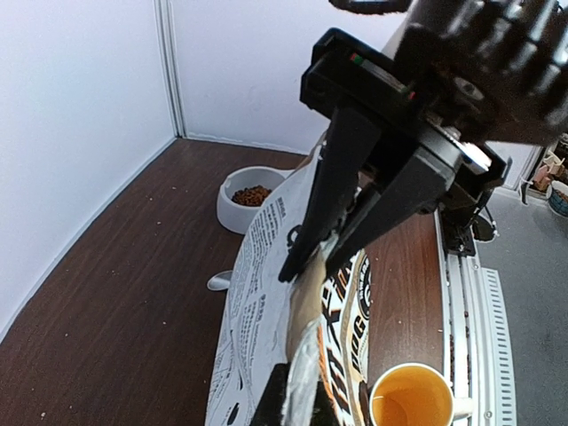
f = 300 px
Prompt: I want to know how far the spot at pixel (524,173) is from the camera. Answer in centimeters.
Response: 65.2

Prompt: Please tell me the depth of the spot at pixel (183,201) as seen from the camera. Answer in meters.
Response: 0.608

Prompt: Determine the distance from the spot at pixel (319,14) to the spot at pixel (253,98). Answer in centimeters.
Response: 28.2

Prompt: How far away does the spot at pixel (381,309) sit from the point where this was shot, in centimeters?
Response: 43.6

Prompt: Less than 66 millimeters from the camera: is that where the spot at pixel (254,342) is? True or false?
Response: false

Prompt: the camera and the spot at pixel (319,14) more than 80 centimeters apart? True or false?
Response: false

